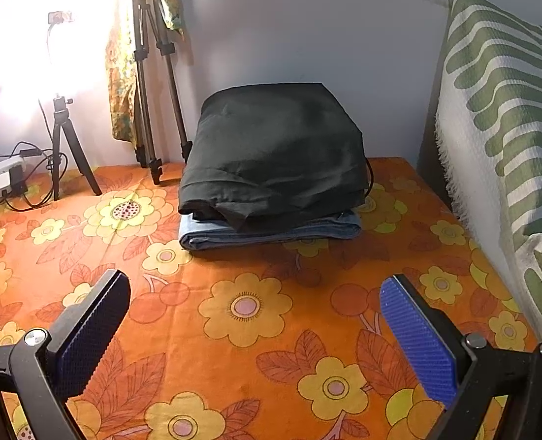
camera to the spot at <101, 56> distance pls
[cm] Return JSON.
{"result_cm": 43.4}
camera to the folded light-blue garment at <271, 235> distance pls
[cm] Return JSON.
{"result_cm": 39.0}
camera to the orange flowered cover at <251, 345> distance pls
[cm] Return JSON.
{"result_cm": 28.4}
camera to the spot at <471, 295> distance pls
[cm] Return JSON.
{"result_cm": 32.3}
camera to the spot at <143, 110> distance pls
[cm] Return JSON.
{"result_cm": 45.2}
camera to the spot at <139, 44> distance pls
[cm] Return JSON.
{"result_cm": 39.2}
